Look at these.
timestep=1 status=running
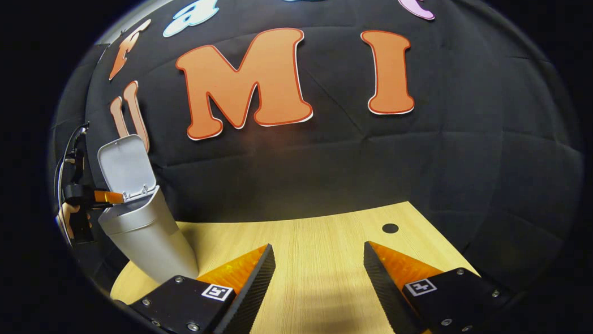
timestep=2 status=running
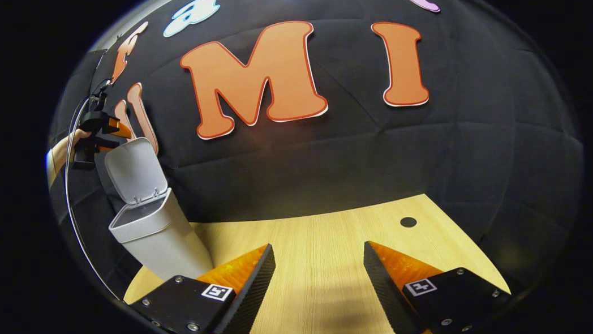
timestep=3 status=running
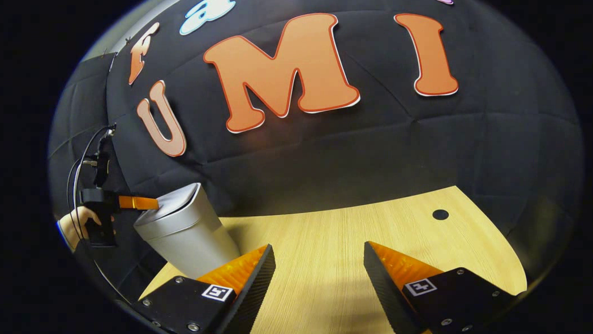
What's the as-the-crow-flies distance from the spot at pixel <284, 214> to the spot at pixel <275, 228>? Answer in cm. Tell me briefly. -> Estimated: 8.4 centimetres.
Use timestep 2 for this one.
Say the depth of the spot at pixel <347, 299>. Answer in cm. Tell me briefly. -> I'd estimate 32.5 centimetres.
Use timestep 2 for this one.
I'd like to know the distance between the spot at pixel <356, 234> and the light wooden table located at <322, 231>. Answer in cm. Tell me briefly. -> Straight line: 11.8 centimetres.
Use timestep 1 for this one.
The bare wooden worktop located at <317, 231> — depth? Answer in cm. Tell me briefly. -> Approximately 60.8 centimetres.
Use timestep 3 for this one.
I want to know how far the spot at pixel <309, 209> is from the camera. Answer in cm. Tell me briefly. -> Close to 69.0 centimetres.
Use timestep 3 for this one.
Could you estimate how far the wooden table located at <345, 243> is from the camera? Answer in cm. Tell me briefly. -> About 50.9 centimetres from the camera.
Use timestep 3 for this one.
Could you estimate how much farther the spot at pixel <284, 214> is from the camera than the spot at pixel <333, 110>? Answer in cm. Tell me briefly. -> By about 25.3 centimetres.
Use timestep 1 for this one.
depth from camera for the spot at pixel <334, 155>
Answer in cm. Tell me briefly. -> Depth: 56.9 centimetres.
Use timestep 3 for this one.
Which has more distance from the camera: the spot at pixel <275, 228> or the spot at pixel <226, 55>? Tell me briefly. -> The spot at pixel <275, 228> is farther.
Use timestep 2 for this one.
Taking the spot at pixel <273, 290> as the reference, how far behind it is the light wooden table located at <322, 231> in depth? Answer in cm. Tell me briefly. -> Depth difference is 19.2 centimetres.
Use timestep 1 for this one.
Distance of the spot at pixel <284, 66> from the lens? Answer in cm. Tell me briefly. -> About 44.4 centimetres.
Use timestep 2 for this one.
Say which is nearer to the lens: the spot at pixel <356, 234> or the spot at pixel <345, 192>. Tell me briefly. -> the spot at pixel <356, 234>
